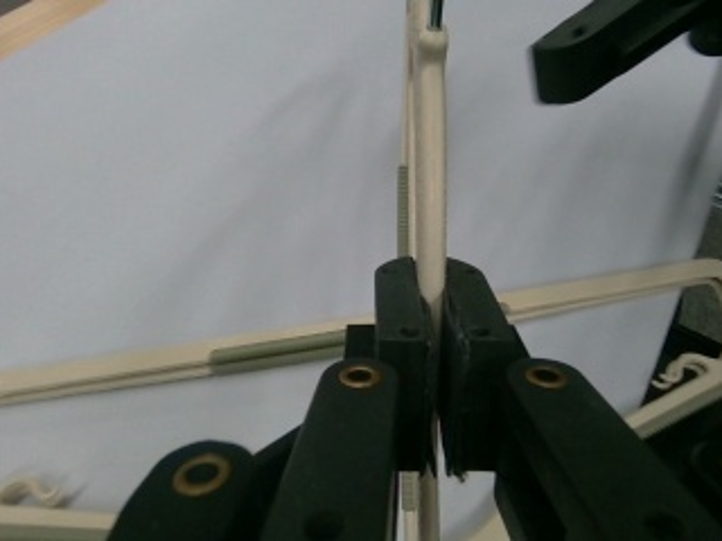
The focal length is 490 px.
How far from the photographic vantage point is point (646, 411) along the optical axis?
0.221 meters

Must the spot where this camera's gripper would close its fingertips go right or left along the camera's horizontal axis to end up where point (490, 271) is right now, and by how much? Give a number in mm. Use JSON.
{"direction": "right", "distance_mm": 60}

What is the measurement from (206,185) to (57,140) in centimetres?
11.6

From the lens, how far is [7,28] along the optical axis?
0.440 metres

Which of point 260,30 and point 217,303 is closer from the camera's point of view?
point 217,303

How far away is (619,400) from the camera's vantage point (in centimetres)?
23.3

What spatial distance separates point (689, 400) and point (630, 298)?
6.0 centimetres

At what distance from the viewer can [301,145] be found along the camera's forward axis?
0.331m

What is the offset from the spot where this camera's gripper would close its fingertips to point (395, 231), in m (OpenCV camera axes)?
(0.008, -0.031, 0.178)

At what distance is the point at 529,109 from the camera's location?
0.346 m

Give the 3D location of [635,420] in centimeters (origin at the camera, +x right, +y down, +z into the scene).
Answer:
(12.6, 6.9, 21.9)

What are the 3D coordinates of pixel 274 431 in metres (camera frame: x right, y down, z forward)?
(-0.040, 0.075, 0.228)

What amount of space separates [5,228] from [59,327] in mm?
85

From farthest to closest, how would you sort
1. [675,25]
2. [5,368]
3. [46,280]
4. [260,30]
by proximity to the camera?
[260,30] > [46,280] > [5,368] > [675,25]

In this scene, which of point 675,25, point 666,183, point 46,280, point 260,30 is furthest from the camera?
point 260,30

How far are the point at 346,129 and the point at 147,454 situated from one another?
231 mm

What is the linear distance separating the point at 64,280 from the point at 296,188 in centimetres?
14.1

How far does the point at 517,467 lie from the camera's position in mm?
72

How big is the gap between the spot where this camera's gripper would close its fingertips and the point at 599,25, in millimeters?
87

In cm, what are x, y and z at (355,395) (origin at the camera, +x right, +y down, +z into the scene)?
(-0.1, 1.7, 6.7)

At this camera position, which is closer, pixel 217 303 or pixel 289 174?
pixel 217 303

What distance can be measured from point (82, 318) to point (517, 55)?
0.355 metres

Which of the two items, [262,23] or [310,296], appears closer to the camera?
[310,296]

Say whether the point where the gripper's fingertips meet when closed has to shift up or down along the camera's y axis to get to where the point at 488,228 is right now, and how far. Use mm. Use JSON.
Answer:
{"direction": "up", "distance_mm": 32}

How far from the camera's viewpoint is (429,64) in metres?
0.086

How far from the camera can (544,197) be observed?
302 millimetres

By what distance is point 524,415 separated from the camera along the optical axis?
64 millimetres
